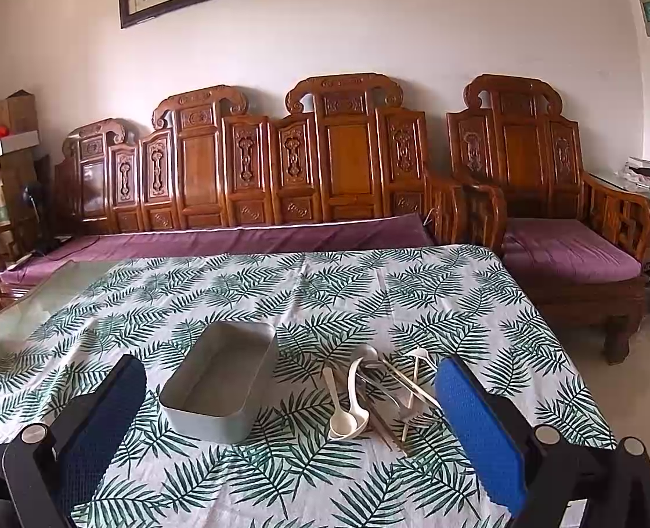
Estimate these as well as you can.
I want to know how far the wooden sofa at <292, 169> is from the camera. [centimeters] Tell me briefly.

155.4 centimetres from the camera.

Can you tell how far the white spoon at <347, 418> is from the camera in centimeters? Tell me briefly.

42.8 centimetres.

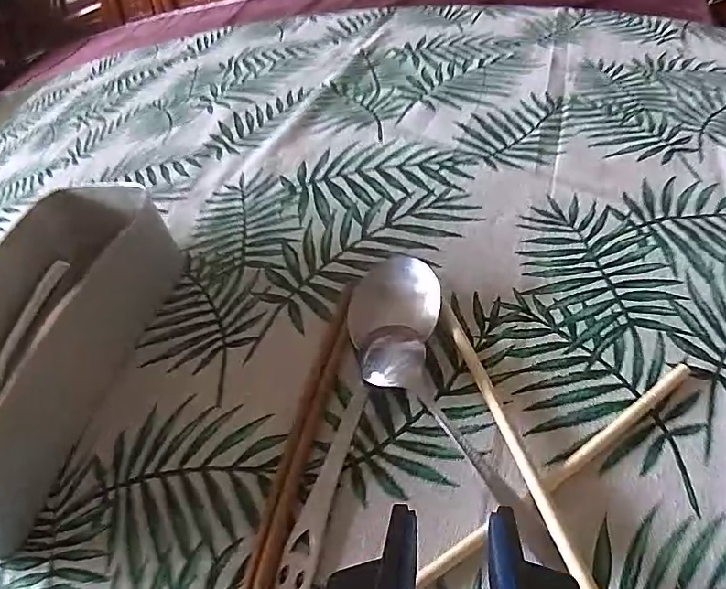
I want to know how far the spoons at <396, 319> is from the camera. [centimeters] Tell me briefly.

24.9 centimetres from the camera.

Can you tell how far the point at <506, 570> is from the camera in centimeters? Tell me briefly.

9.1 centimetres.

